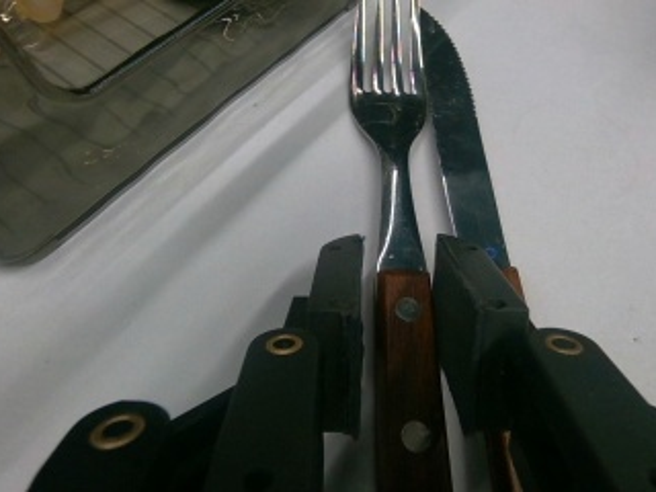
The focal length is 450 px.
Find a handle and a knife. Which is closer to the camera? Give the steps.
Handle: pixel (411, 460), depth ≈ 7.5 cm
Knife: pixel (468, 189), depth ≈ 12.4 cm
Comparison: 7.5 < 12.4
Closer to the camera: handle
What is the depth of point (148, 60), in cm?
10.5
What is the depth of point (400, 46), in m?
0.145
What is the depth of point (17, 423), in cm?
9.6
